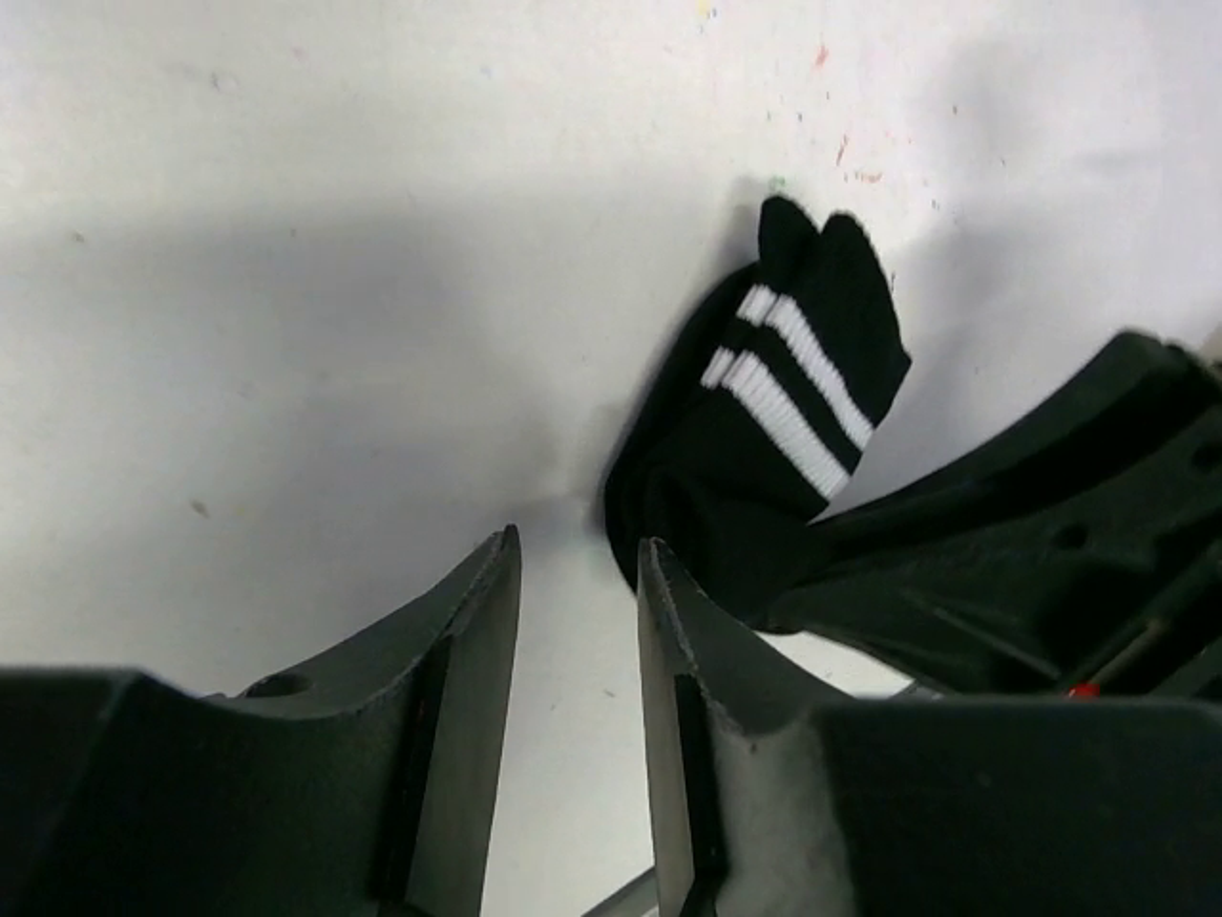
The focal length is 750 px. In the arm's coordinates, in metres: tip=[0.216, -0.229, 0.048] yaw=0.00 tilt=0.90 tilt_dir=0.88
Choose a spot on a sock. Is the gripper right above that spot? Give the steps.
Sock: pixel (778, 381)
Going straight down, the gripper lands at: (480, 505)
Gap right in the image: about 0.076 m
Gap up in the image: about 0.027 m
Image right, in the arm's axes = (cos(yaw), sin(yaw)) = (cos(0.00), sin(0.00)) = (1.000, 0.000)
Image up, in the arm's axes = (-sin(yaw), cos(yaw)) = (0.000, 1.000)
Move = gap right * image right + gap up * image up = 0.076 * (1.000, 0.000) + 0.027 * (0.000, 1.000) = (0.076, 0.027) m
Goal = tip + move = (0.216, -0.229) + (0.076, 0.027) = (0.292, -0.202) m
Distance to move = sqrt(0.076^2 + 0.027^2) = 0.081 m
Lined up (within 0.02 m)? 0.081 >= 0.02, so no
